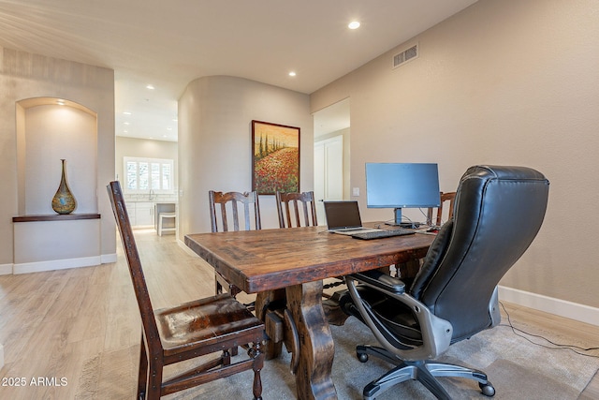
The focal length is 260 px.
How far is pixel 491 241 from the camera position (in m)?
0.92

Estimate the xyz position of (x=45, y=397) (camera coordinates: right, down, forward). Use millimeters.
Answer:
(-1252, 973, 1302)

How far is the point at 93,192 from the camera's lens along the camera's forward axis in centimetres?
409

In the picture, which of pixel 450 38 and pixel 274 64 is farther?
pixel 274 64

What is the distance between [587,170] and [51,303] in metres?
4.72

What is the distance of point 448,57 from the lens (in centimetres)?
292

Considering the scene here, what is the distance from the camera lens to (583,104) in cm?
208

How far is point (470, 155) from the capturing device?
2760mm

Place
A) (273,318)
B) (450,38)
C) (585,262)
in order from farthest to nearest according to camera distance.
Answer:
(450,38) > (585,262) > (273,318)

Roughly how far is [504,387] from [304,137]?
4.38 metres

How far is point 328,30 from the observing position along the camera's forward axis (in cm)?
309

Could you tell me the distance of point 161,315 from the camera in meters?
1.23

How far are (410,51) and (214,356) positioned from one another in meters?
3.79

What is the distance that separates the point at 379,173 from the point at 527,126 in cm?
148

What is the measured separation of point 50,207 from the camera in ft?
12.5

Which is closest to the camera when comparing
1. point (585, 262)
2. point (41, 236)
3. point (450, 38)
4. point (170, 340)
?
point (170, 340)

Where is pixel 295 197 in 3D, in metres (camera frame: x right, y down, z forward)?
(-0.04, -0.03, 2.56)

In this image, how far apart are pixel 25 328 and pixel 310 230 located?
2254 millimetres

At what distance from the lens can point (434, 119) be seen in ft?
10.1

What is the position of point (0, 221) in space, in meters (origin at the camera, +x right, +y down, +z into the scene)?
(-3.84, 0.28, 3.39)

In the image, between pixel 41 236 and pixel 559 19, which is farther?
pixel 41 236

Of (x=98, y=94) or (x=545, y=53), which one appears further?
(x=98, y=94)

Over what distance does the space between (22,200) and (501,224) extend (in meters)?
5.31
